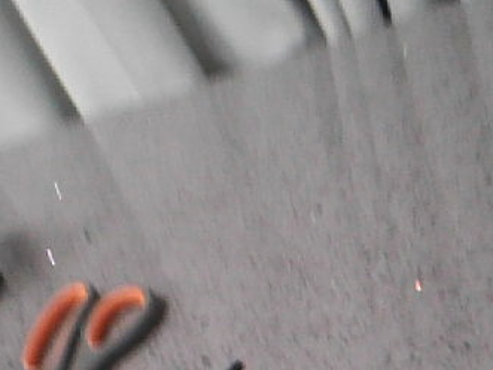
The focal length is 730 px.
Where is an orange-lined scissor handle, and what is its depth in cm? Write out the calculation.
Pixel: (72, 296)
Opposite edges: (24, 365), (80, 283)
Apparent span = √((80 - 24)² + (365 - 283)²) = 99 px
True span ≈ 5.9 cm
Depth = focal length × true span / apparent span = 730 × 5.9 / 99 = 43.5 cm
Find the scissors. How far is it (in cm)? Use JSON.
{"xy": [82, 328], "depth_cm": 40.0}
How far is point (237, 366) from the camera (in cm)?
34.0
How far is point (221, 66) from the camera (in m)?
0.701
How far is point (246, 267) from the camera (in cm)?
40.4
